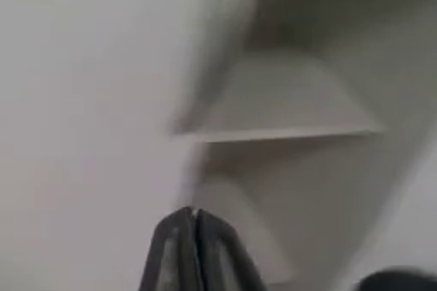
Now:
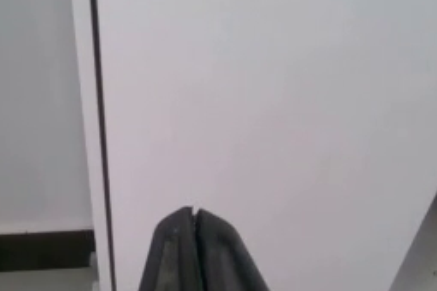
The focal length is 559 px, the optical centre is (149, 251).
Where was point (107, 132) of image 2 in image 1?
out of view
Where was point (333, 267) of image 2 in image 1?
out of view
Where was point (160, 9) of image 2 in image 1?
out of view
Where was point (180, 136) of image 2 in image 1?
out of view
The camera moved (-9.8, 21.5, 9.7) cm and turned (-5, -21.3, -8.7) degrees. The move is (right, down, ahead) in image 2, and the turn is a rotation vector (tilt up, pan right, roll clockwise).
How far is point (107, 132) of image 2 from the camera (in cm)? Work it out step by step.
In image 1: out of view, so can't triangulate
Estimated depth ≈ 26.7 cm
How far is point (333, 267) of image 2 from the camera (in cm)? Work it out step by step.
In image 1: out of view, so can't triangulate
Estimated depth ≈ 35.4 cm
